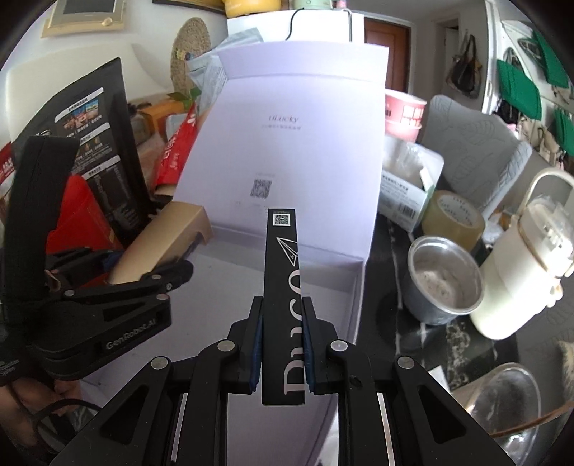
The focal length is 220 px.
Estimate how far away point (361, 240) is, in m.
0.18
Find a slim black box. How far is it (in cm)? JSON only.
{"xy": [283, 377], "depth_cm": 7.9}
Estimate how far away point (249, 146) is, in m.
0.22
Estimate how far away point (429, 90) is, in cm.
184.5
